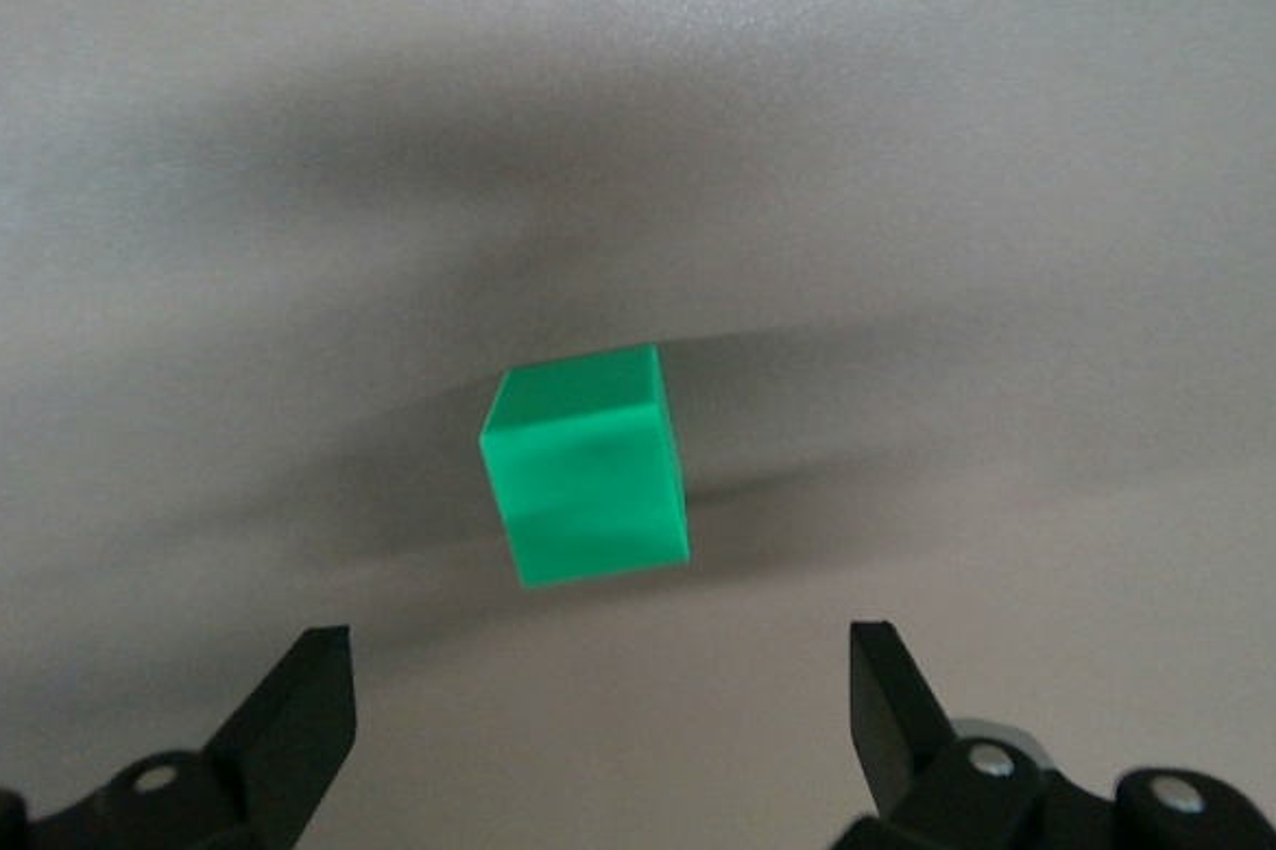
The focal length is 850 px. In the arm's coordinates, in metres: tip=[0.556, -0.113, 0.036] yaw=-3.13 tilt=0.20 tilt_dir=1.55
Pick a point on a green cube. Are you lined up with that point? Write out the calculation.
Green cube: at (576, 441)
Where the gripper would land: (611, 528)
Offset right in the image ≈ -0.004 m
Offset up in the image ≈ 0.039 m
Image right, in the arm's axes = (cos(yaw), sin(yaw)) = (cos(-3.13), sin(-3.13)) = (-1.000, -0.012)
Image up, in the arm's axes = (-sin(yaw), cos(yaw)) = (0.012, -1.000)
Move = offset right * image right + offset up * image up = -0.004 * (-1.000, -0.012) + 0.039 * (0.012, -1.000) = (0.004, -0.039) m
Target = tip + move = (0.556, -0.113) + (0.004, -0.039) = (0.560, -0.152) m
Distance to move = sqrt(0.004^2 + (-0.039)^2) = 0.039 m
Lined up (within 0.02 m)? 0.039 >= 0.02, so no
